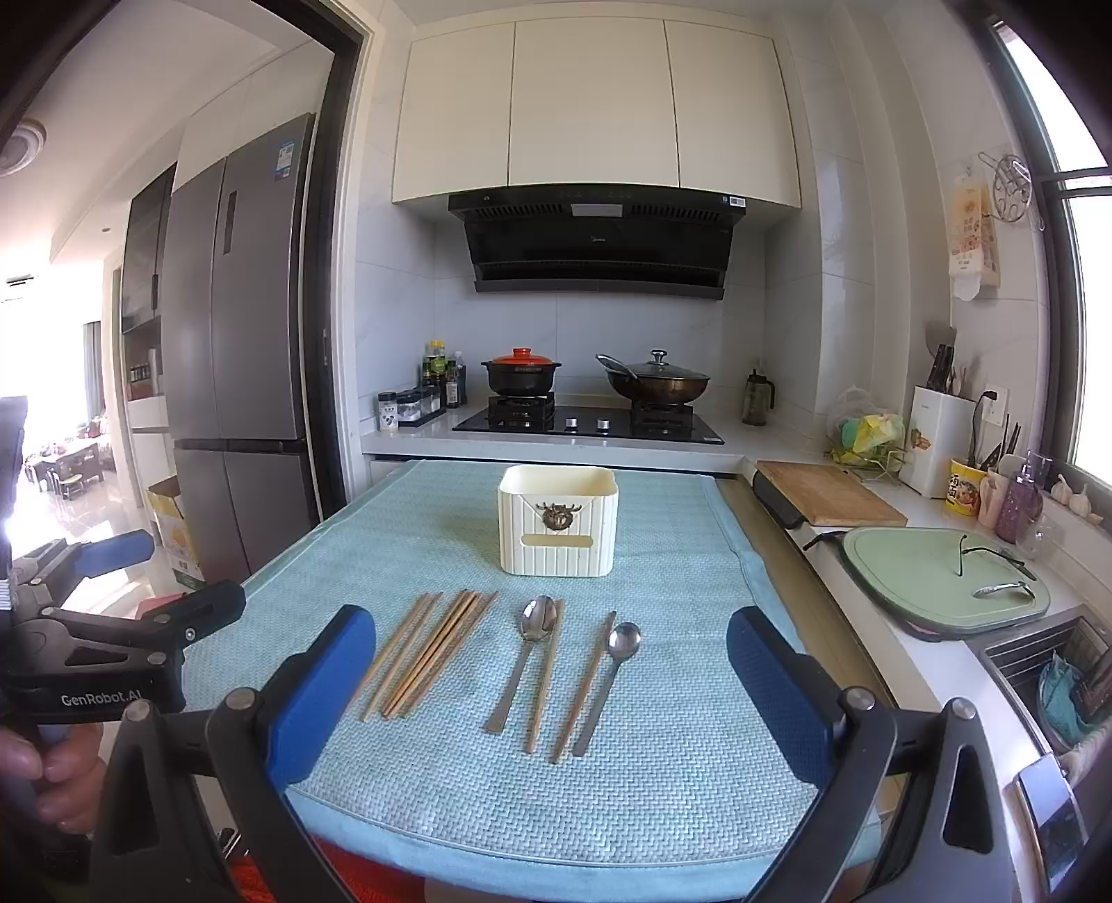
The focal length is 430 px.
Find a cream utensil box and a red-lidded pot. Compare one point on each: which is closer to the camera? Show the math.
Cream utensil box: at (557, 515), depth ≈ 55.6 cm
Red-lidded pot: at (519, 374), depth ≈ 123.6 cm
Depths: 55.6 < 123.6
Closer: cream utensil box
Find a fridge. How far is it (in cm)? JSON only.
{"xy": [233, 230], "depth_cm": 90.5}
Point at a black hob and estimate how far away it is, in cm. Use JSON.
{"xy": [507, 415], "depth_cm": 126.7}
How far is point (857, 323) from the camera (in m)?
0.882
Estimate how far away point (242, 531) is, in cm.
125.3
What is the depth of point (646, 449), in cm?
101.1
